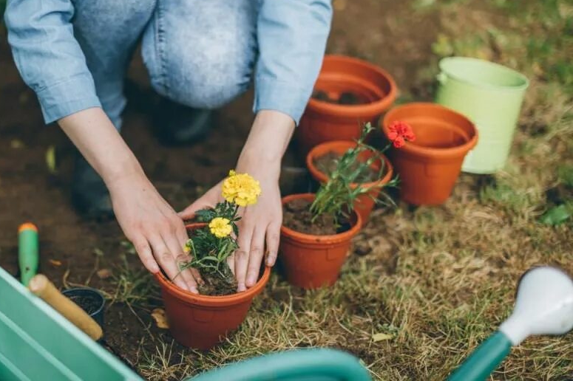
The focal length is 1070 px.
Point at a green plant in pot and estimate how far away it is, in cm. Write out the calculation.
Location: (213, 271)
Opposite edges: (194, 348), (238, 173)
Size in the image = sqrt((238 - 194)**2 + (348 - 173)**2) = 180 px
Physical size ~ 20.5 cm
Distance = focal length * physical size / size in the image = 1070 * 20.5 / 180 = 121.9 cm
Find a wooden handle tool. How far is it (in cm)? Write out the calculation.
Location: (64, 306)
Opposite edges: (32, 278), (101, 337)
Size in the image = sqrt((101 - 32)**2 + (337 - 278)**2) = 91 px
Physical size ~ 9.4 cm
Distance = focal length * physical size / size in the image = 1070 * 9.4 / 91 = 110.5 cm
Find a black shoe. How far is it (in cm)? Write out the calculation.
Location: (90, 191)
Opposite edges: (76, 153), (100, 218)
Size in the image = sqrt((100 - 76)**2 + (218 - 153)**2) = 69 px
Physical size ~ 9.8 cm
Distance = focal length * physical size / size in the image = 1070 * 9.8 / 69 = 152.0 cm
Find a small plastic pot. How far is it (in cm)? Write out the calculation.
Location: (205, 310)
Opposite edges: (167, 317), (261, 290)
Size in the image = sqrt((261 - 167)**2 + (317 - 290)**2) = 98 px
Physical size ~ 11.3 cm
Distance = focal length * physical size / size in the image = 1070 * 11.3 / 98 = 123.4 cm
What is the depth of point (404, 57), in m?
1.949
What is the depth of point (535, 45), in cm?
194.6
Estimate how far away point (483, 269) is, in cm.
143.4
